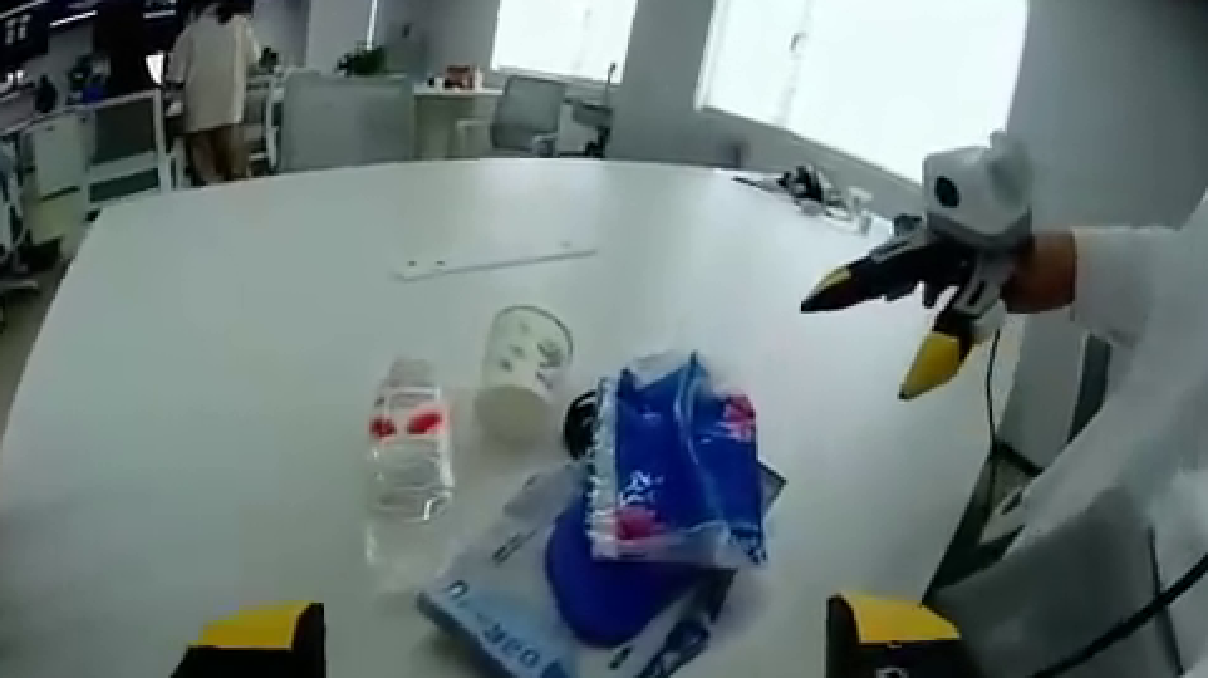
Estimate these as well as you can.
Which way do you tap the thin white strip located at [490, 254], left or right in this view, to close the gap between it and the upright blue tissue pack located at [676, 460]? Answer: right
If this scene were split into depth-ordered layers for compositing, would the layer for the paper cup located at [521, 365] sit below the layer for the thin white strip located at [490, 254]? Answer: no
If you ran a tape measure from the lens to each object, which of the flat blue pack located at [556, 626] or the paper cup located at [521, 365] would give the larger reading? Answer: the paper cup
